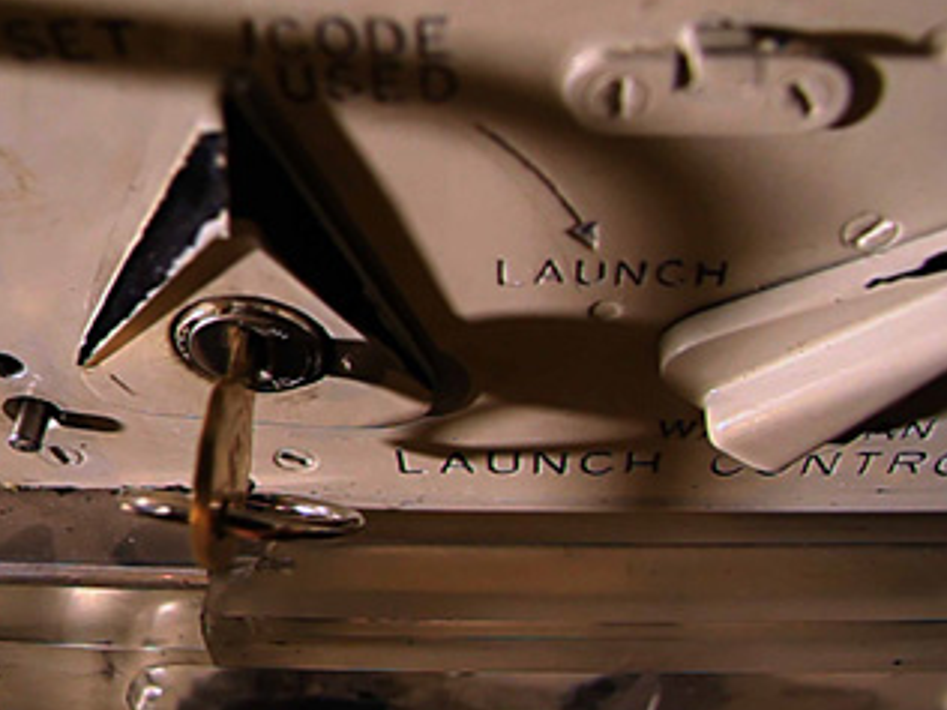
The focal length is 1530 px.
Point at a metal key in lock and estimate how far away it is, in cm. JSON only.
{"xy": [229, 420], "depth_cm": 17.9}
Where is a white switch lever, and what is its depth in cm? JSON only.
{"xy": [870, 325], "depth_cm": 17.6}
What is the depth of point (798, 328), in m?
0.179
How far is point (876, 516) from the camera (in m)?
0.230
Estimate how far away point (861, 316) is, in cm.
17.6
